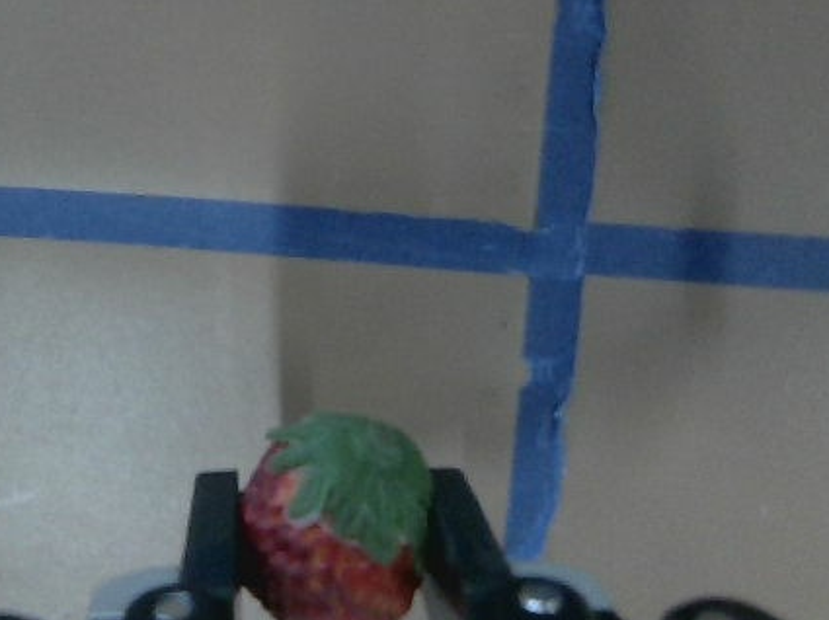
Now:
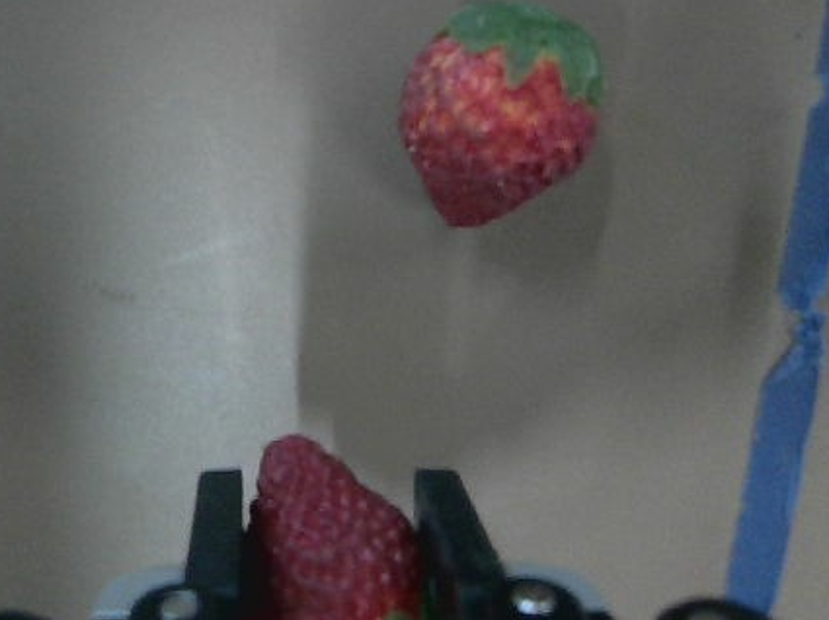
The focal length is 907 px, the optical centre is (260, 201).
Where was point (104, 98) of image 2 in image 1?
out of view
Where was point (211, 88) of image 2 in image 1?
out of view
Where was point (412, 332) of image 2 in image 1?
hidden
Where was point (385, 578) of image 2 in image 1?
out of view
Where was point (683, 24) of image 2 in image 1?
[403, 311]
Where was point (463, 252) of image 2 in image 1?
hidden
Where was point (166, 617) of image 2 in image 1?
on the gripper
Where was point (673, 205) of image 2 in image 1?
hidden
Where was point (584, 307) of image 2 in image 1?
hidden
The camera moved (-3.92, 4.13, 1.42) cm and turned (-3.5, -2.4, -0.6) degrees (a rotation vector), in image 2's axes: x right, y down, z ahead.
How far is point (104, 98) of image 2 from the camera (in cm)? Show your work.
Same point in image 1: out of view, so can't triangulate
Depth: about 17.3 cm
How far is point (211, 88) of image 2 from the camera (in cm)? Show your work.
Same point in image 1: out of view, so can't triangulate
Depth: about 17.0 cm
